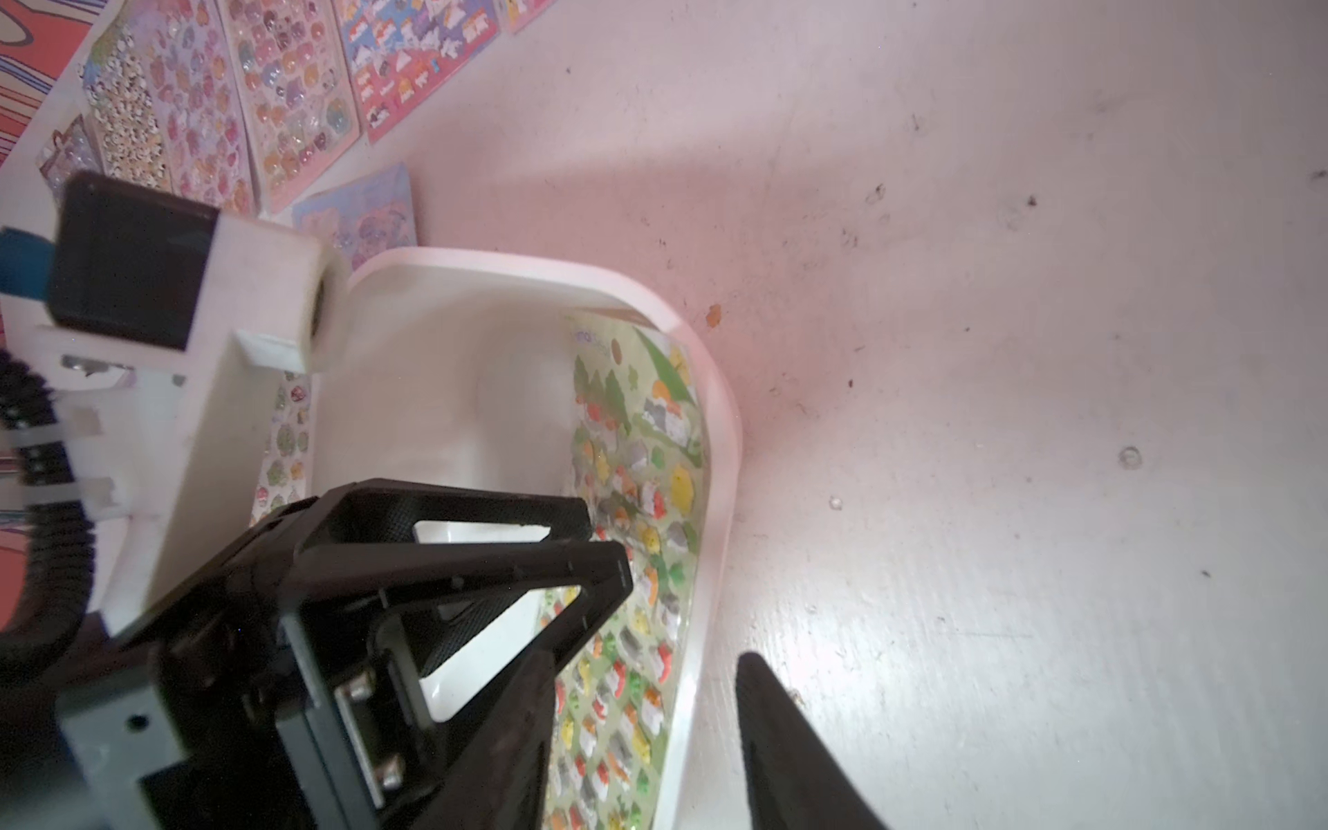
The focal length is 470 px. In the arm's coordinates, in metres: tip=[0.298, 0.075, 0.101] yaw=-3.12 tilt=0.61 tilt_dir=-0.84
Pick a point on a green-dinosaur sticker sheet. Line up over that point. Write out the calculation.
Green-dinosaur sticker sheet: at (638, 442)
Going straight down, the gripper lands at: (745, 554)
Error right in the picture ≈ -0.031 m
Error up in the picture ≈ 0.041 m
Picture right, in the arm's axes = (cos(yaw), sin(yaw)) = (cos(-3.12), sin(-3.12)) = (-1.000, -0.022)
Picture up, in the arm's axes = (-sin(yaw), cos(yaw)) = (0.022, -1.000)
Move = error right × picture right + error up × picture up = -0.031 × (-1.000, -0.022) + 0.041 × (0.022, -1.000) = (0.032, -0.040) m
Goal = tip + move = (0.298, 0.075) + (0.032, -0.040) = (0.330, 0.035) m
Length of the move = √(0.032² + (-0.040)²) = 0.051 m
Lined up to begin with (within 0.02 m)? 0.051 ≥ 0.02, so no
